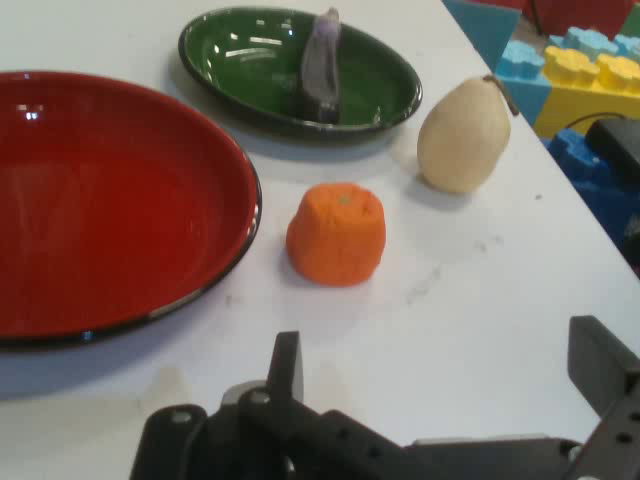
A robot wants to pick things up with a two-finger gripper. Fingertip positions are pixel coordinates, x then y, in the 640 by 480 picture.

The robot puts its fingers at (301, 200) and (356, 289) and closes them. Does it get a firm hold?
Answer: Yes

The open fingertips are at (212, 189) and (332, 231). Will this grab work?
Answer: No

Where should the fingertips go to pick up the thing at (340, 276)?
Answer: [[272, 221], [395, 262]]

